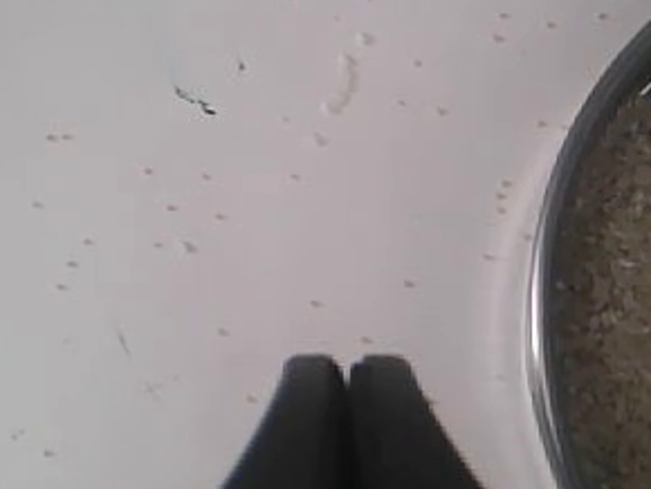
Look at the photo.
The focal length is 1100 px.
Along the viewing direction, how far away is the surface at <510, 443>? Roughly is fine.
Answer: About 29 centimetres from the camera.
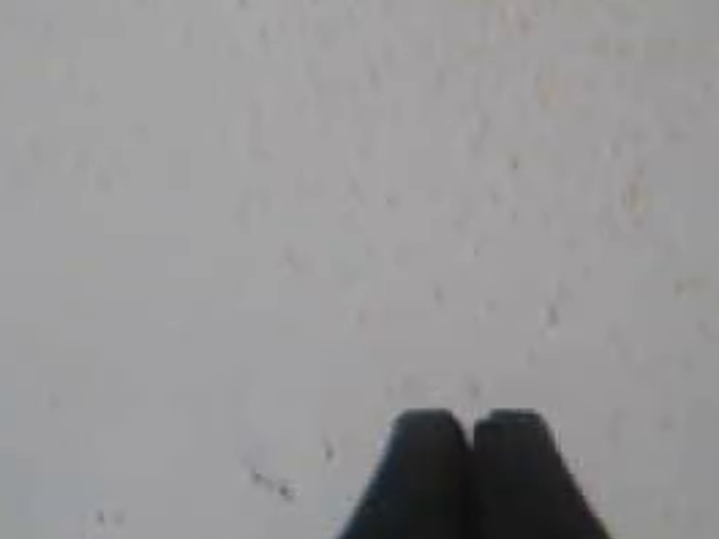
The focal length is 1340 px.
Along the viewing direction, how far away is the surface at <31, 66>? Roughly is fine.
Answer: About 51 centimetres from the camera.
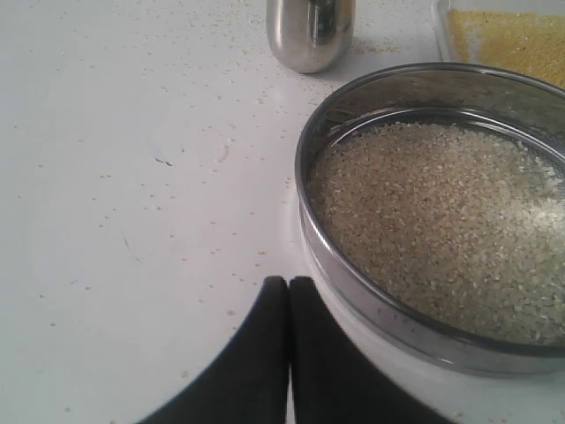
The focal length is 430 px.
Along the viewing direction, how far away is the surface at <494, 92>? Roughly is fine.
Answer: About 31 centimetres from the camera.
